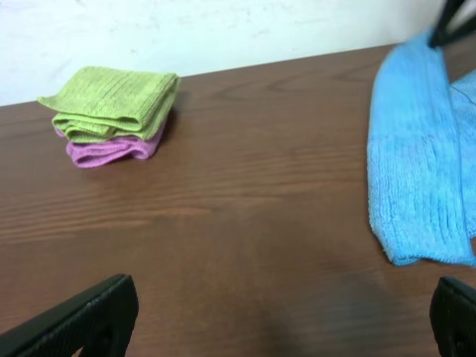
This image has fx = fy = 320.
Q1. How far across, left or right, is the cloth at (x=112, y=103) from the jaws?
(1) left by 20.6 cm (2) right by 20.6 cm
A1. (1)

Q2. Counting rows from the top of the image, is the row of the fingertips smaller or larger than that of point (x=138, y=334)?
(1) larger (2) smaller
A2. (2)

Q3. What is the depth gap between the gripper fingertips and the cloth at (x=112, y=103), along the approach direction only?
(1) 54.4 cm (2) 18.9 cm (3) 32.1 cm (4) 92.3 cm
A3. (3)

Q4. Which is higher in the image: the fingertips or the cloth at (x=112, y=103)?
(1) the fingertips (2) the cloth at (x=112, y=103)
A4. (2)

